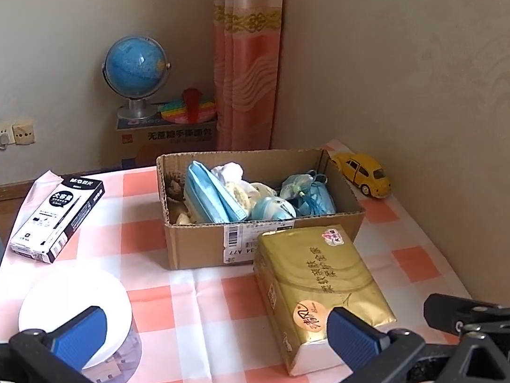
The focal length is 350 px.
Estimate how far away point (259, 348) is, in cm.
31.9
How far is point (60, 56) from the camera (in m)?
1.07
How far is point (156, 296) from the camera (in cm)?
36.5
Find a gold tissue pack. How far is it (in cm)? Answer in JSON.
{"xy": [320, 292], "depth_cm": 29.3}
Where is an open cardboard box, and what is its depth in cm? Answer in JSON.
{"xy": [202, 243], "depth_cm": 36.5}
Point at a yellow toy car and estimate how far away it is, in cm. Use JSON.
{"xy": [362, 172], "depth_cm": 50.7}
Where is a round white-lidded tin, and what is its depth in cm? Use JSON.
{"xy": [72, 291], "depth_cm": 28.2}
